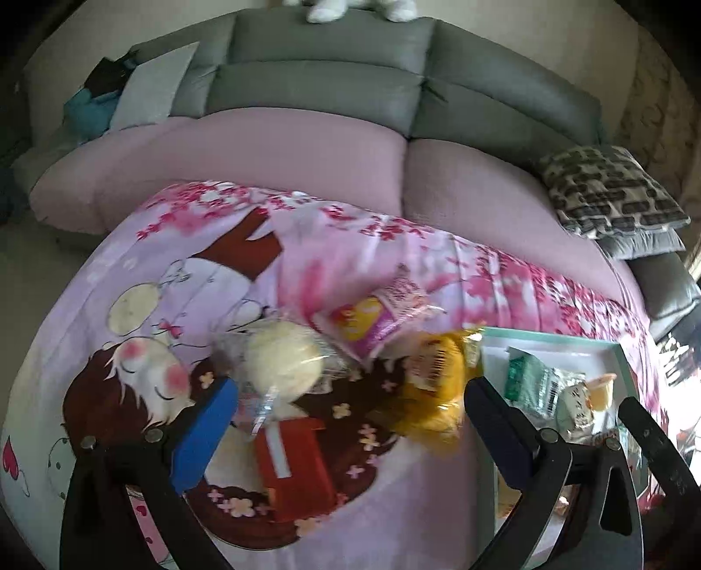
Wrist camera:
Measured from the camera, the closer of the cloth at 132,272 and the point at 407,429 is the point at 407,429.
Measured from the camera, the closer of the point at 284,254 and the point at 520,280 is the point at 284,254.
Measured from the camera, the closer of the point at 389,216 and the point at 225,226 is the point at 225,226.
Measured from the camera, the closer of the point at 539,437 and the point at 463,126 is the point at 539,437.
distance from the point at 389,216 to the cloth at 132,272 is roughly 33.1 cm
